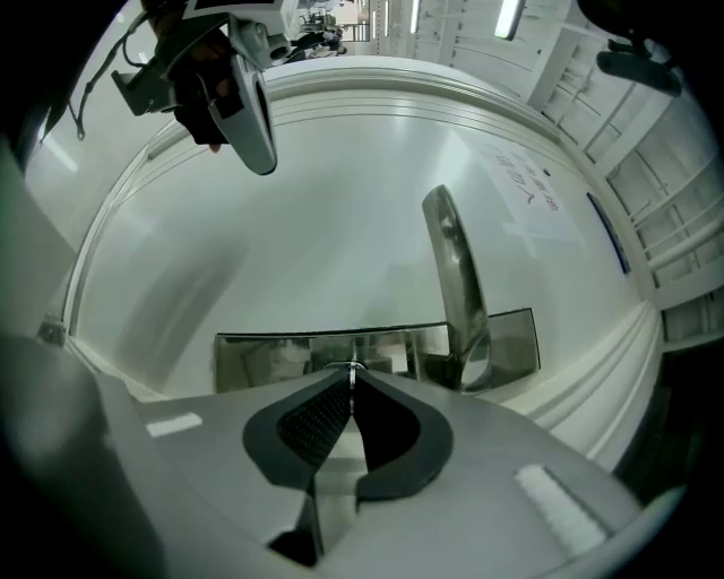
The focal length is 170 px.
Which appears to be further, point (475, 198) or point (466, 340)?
point (475, 198)

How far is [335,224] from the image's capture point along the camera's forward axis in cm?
18.1

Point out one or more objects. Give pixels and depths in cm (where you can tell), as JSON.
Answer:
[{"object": "steel lock plate", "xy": [255, 360], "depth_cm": 13.1}, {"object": "thin metal key", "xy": [353, 368]}, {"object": "lever handle", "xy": [457, 278], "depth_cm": 9.5}]

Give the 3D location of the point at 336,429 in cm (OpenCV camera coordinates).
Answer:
(-1.3, 8.2, 7.9)

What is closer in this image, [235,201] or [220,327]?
[220,327]

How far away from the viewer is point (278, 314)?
14.9 cm

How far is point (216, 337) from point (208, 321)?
2.2 cm

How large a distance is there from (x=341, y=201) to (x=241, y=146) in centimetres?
11.9

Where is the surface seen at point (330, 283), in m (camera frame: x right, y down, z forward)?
(-0.028, 0.000, 0.160)

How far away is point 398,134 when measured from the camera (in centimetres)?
25.0

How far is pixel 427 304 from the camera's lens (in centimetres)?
15.4

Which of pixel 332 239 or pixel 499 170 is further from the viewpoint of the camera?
pixel 499 170

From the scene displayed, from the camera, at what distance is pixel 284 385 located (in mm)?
73

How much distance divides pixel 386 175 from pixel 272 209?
15.6 centimetres

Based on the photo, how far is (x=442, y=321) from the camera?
0.484 feet

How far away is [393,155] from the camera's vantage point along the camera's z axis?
22.5 centimetres

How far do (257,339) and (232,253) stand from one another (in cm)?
10.6

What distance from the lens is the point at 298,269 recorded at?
165 mm
